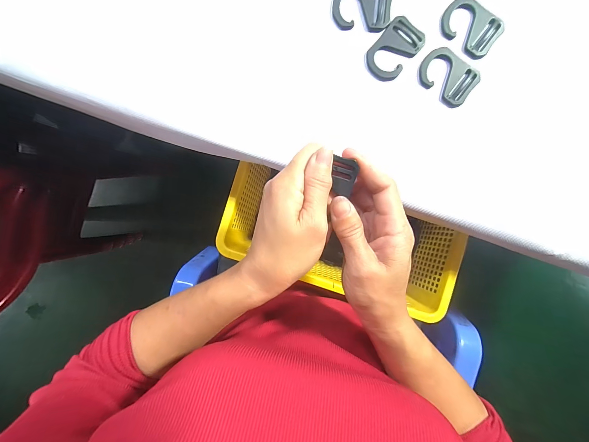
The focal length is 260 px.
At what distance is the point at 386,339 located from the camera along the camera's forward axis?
20.7 centimetres

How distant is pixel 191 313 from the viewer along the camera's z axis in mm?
210

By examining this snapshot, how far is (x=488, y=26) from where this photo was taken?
0.223m

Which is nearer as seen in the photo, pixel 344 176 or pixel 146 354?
pixel 344 176

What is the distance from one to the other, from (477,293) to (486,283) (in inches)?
3.25

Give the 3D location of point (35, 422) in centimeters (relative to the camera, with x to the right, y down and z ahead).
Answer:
(-17.7, 13.7, 17.9)

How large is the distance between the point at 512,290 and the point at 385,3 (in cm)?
149.9

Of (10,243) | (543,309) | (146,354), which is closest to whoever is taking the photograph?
(146,354)

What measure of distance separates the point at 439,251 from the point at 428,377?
18.7 centimetres

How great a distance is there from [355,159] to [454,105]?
11.9cm

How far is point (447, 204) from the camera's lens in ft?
6.362

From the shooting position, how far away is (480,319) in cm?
142.3

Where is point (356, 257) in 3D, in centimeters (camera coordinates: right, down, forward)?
(4.4, 2.5, 18.4)

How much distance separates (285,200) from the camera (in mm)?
177

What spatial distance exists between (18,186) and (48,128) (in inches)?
7.55

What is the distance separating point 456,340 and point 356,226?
0.338 metres

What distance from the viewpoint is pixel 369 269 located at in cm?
17.9

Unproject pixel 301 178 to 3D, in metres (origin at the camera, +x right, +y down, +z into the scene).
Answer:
(0.005, -0.030, 0.183)

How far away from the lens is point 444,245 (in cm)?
35.0

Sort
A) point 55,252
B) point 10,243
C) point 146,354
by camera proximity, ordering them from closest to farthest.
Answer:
point 146,354, point 10,243, point 55,252

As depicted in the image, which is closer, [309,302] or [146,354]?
[146,354]

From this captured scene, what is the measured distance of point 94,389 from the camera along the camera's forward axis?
202mm
